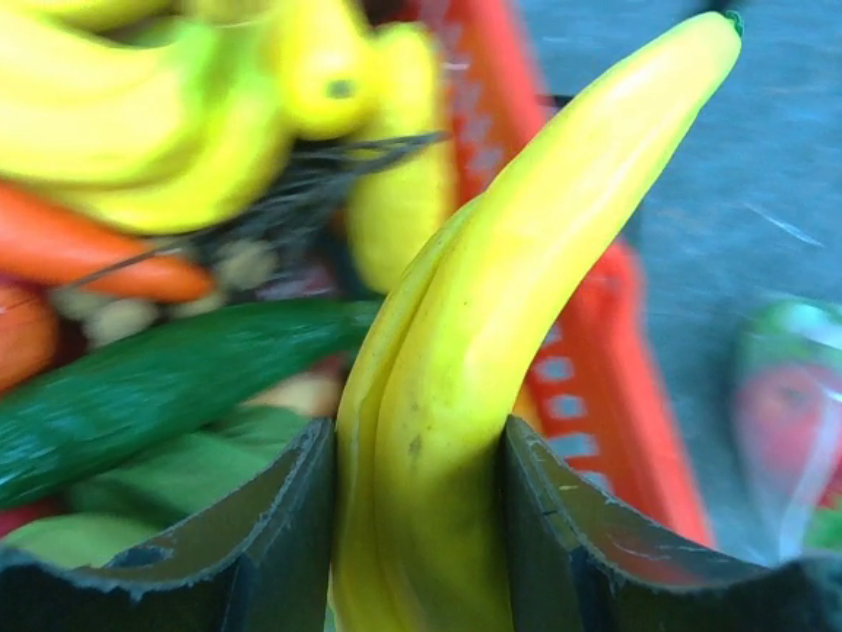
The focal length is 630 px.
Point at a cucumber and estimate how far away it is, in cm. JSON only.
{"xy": [165, 380], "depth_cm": 24.1}
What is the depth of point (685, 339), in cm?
49.3
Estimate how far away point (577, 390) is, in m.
0.240
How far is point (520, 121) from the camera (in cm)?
24.2
